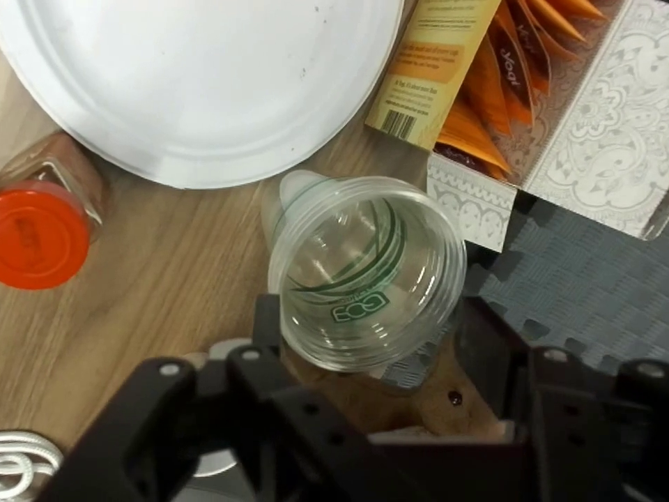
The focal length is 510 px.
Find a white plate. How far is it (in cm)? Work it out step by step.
Position in the image: (202, 89)
Edges: (31, 94), (368, 94)
Size in pixels = 368 - 31 = 337 px
Actual size ≈ 18.7 cm
Distance = focal length * actual size / size in pixels = 510 * 18.7 / 337 = 28.3 cm
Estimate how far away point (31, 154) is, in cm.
24.8
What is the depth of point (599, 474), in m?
0.077
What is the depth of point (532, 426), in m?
0.092
